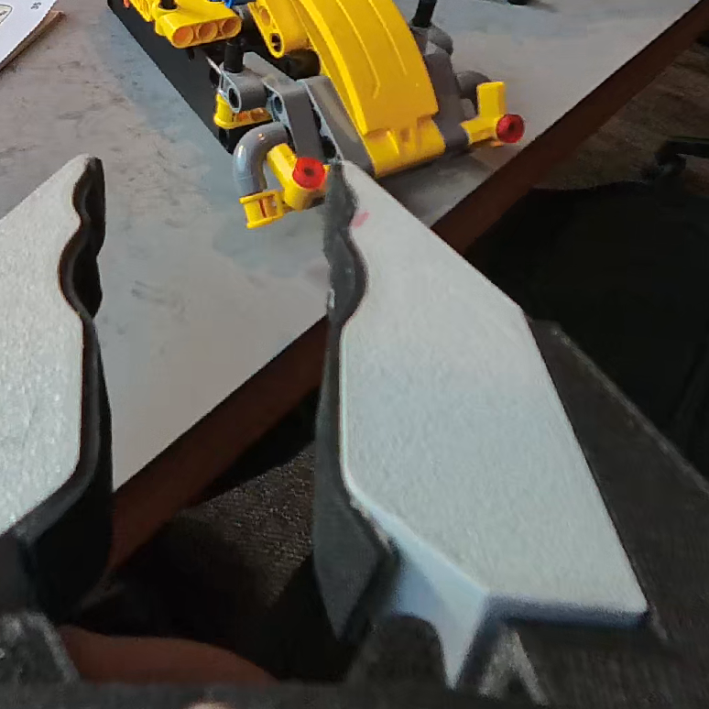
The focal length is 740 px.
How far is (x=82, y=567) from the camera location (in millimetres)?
75

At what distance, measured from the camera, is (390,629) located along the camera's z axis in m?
0.066

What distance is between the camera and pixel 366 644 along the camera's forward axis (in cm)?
6.5

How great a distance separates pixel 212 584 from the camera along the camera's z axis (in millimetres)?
553

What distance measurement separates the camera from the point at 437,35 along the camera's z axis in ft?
0.689
